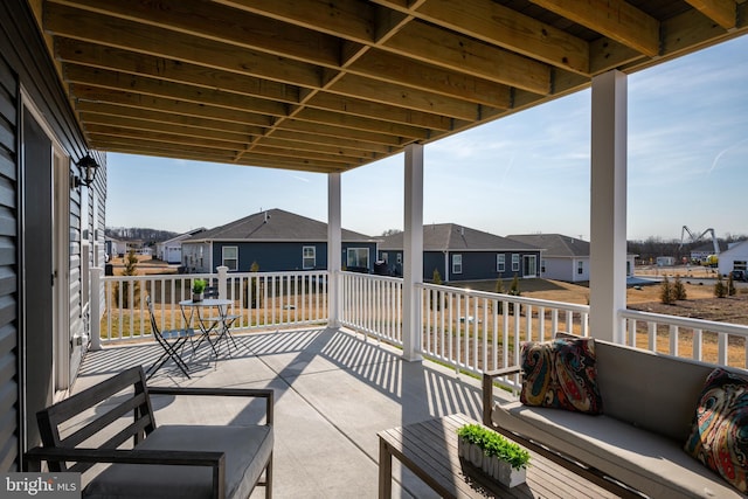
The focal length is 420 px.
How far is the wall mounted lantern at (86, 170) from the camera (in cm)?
462.5
